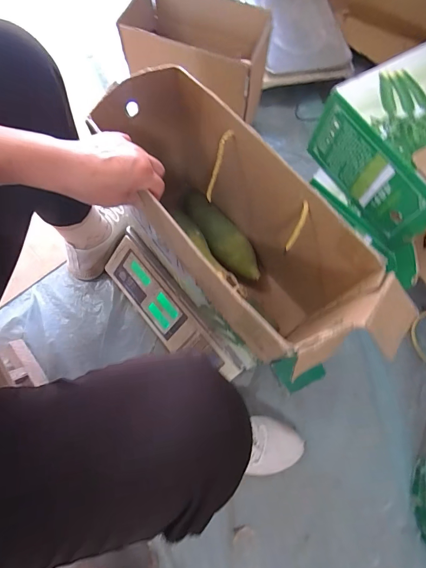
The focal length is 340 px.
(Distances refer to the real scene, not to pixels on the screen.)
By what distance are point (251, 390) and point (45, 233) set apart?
0.537m

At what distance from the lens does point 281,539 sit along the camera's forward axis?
1.934 ft

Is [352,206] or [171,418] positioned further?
[352,206]

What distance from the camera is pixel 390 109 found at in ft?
1.704

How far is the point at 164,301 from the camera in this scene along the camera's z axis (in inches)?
25.15

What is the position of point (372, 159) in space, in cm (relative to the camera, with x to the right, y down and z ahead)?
(24.9, -19.5, 52.7)

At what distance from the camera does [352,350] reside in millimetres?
657

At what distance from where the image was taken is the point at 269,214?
1.602 ft

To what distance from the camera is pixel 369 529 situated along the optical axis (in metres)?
0.599

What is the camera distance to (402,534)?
59.1 centimetres

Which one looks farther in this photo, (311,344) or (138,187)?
(138,187)

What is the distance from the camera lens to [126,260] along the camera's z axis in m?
0.661

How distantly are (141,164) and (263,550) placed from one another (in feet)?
2.083

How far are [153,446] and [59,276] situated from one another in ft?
1.866

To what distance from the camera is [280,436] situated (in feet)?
1.910

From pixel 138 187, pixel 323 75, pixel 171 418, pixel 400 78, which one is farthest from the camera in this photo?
pixel 323 75

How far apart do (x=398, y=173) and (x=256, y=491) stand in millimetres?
586

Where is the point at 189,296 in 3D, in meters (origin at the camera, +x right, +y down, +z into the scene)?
(-0.040, 0.022, 0.582)

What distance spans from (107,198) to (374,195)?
0.434 m

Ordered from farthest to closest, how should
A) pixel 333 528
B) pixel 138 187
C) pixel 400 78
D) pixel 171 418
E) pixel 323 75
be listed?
pixel 323 75 → pixel 333 528 → pixel 400 78 → pixel 138 187 → pixel 171 418

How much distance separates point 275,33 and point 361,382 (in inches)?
33.15

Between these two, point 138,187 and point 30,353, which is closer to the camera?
point 138,187

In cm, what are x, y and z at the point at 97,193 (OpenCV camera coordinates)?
(-11.7, -9.1, 34.0)
